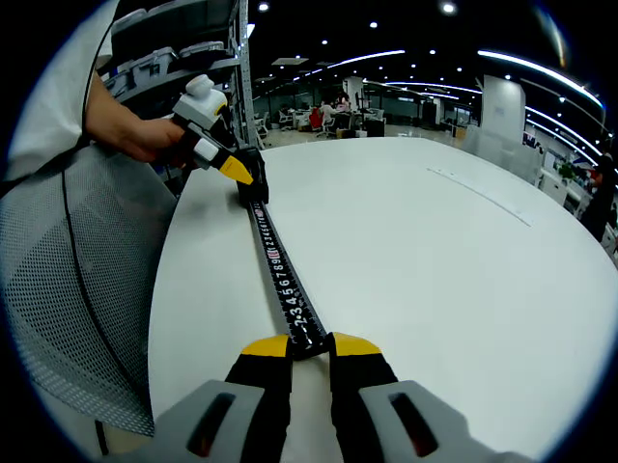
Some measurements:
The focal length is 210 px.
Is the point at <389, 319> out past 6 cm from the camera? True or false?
true
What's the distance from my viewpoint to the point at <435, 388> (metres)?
around 0.091 m
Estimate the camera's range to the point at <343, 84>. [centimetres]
around 487.7 cm
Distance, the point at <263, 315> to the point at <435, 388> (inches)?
around 5.7 in
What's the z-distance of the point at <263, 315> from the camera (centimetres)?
around 15.4 cm
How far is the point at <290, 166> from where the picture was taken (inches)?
around 18.5 in
